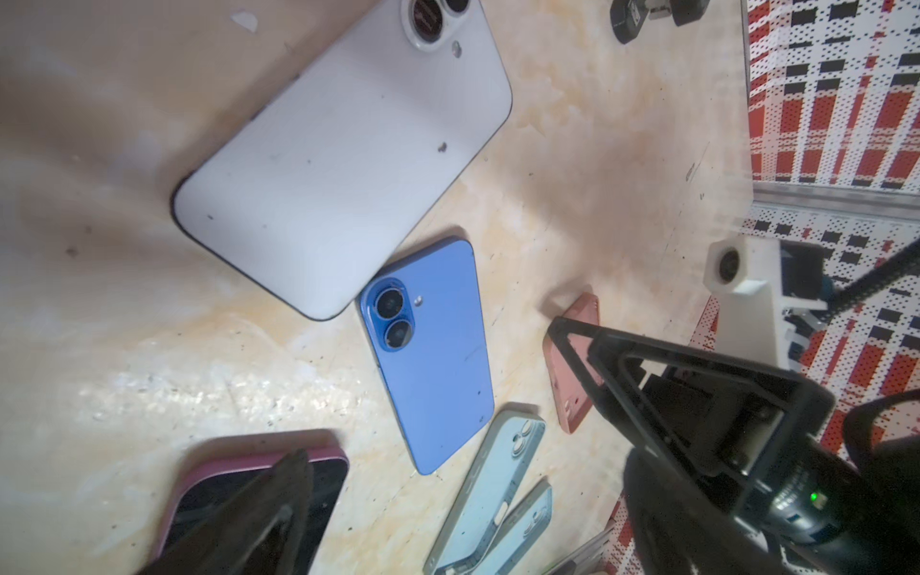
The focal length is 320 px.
How far does the blue phone at (430, 358) sit from the gripper fingertips (inches)? Round it.
4
Identify whether the end effector should move up or down in the wrist image to point at the pink-rimmed phone at (204, 493).
down
From the wrist cam's point of view, where is the white phone at (343, 164) relative to the gripper's aim, horizontally and vertically (inches)? Round it. Use signs: + is right and down.
-2, -3
Would the hand remain short of the pink phone case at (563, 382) following a 3 in forward move along its axis? Yes or no?
yes
Which way, and how far, should the hand shift sideways to be centered on the pink phone case (inches)? Round it. Use signs: + is right.
4
Does the pink-rimmed phone at (204, 493) lie on the left-hand or right-hand side of the gripper?
left
how far in front of the tool tip is the white phone at (343, 164), along the approach
Give it in inches. Round it.
3
